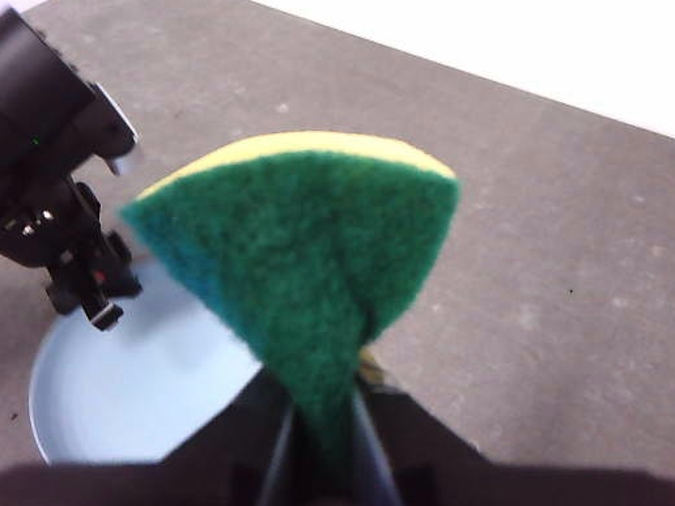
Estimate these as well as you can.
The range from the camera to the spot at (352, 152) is 3.6 in.
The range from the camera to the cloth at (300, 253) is 3.7 in.
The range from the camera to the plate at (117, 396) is 17.3 in.
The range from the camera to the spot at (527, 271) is 21.6 in.
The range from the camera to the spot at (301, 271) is 3.7 in.
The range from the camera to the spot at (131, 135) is 14.2 in.
